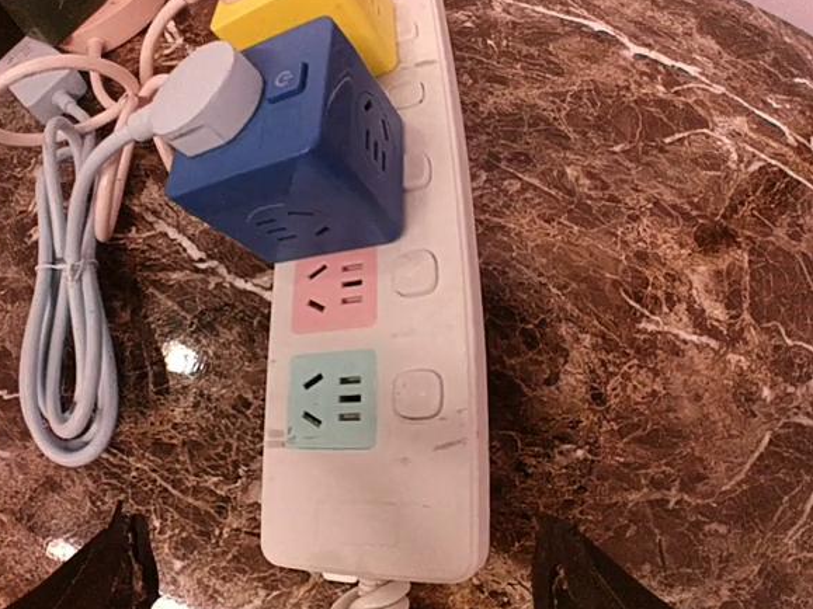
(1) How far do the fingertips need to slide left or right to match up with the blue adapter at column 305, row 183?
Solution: Left: 1.4 centimetres.
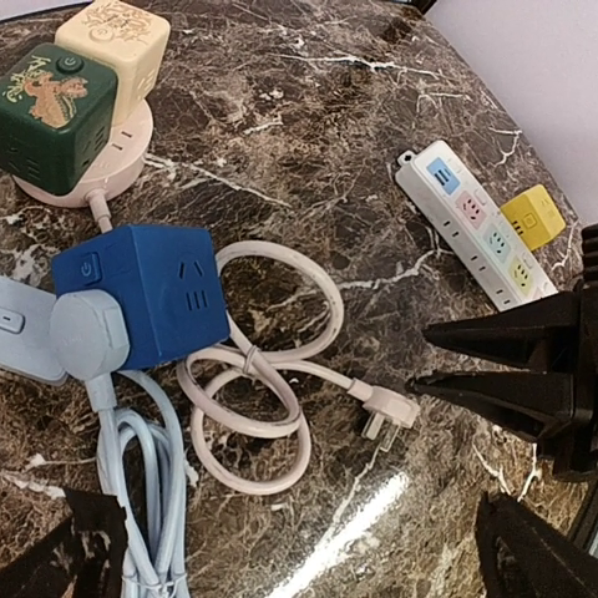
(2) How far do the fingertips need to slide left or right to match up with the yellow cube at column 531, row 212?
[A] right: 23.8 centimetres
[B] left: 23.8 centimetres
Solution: A
